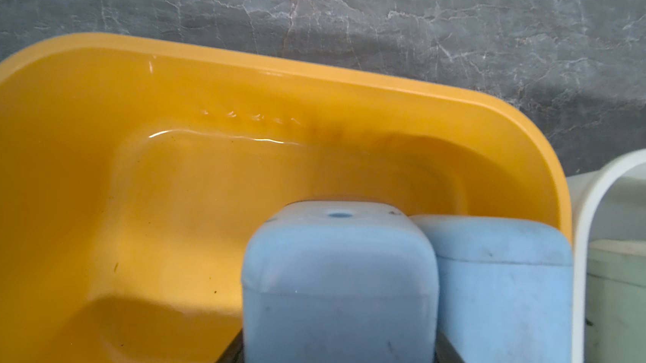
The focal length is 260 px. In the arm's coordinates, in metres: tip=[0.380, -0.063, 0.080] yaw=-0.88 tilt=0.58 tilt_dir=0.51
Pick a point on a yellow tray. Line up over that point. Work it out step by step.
Yellow tray: pixel (139, 147)
Spot straight below the gripper: (334, 336)
Gap right in the image ≈ -0.108 m
Gap up in the image ≈ 0.081 m
Image right, in the arm's axes = (cos(yaw), sin(yaw)) = (cos(-0.88), sin(-0.88)) = (0.637, -0.771)
Image up, in the arm's axes = (-sin(yaw), cos(yaw)) = (0.771, 0.637)
Move = gap right × image right + gap up × image up = -0.108 × (0.637, -0.771) + 0.081 × (0.771, 0.637) = (-0.006, 0.135) m
Goal = tip + move = (0.380, -0.063) + (-0.006, 0.135) = (0.374, 0.072) m
Distance to move = √((-0.006)² + 0.135²) = 0.135 m
Lined up already (within 0.02 m)? 0.135 ≥ 0.02, so no
